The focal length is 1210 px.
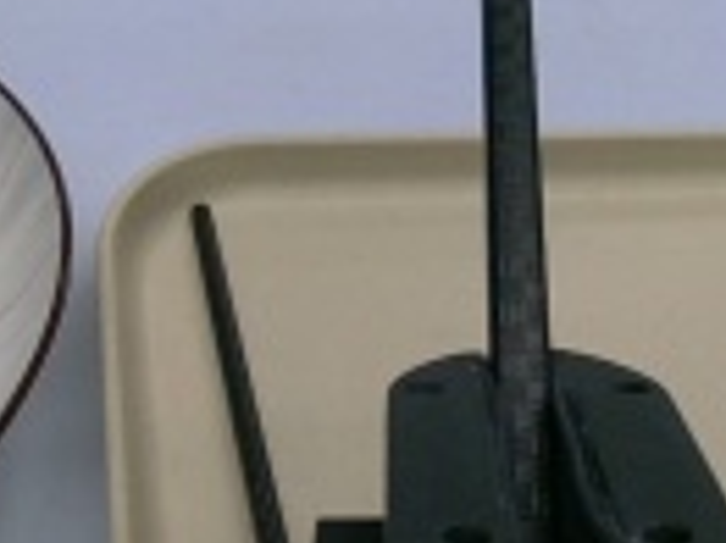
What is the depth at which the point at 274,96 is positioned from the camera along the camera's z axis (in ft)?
0.985

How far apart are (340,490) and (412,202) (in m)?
0.084

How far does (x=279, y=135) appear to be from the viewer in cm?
26.5

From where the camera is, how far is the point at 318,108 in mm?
298

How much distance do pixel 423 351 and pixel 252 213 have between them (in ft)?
0.171

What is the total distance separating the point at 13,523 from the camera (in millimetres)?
199

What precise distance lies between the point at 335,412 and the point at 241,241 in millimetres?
51

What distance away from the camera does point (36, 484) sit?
206 millimetres

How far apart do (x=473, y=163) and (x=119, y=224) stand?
0.083 metres

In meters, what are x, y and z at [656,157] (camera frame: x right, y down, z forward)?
(0.069, -0.026, 0.285)

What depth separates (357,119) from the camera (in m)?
0.296

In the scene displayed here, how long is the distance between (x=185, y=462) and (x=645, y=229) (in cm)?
12.3

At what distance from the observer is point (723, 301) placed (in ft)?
0.848

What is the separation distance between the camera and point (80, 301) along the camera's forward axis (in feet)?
0.788

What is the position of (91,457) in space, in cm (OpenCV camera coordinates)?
(-4.8, 3.3, 21.2)

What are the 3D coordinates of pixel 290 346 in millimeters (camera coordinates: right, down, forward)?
(-14, 15, 234)

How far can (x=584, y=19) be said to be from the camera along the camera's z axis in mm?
346
